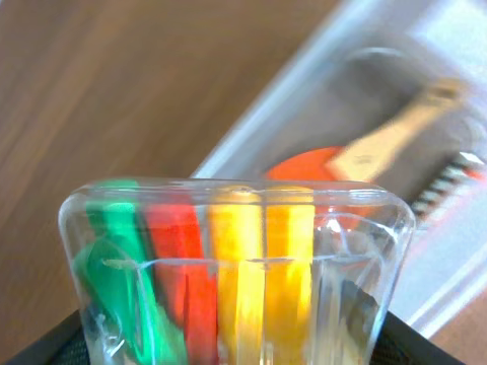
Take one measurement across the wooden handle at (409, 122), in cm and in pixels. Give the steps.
Actual size ≈ 14.2 cm
Endpoints: (340, 178), (461, 81)
Size in pixels = √((461 - 340)² + (178 - 81)²) = 155 px
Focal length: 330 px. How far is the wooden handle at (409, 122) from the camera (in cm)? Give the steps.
Distance = focal length · actual size / size in pixels = 330 · 14.2 / 155 = 30.2 cm
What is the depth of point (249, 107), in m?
0.332
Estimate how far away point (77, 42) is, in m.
0.362
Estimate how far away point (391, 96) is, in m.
0.310
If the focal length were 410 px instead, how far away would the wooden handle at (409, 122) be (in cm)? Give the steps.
Distance = focal length · actual size / size in pixels = 410 · 14.2 / 155 = 37.6 cm
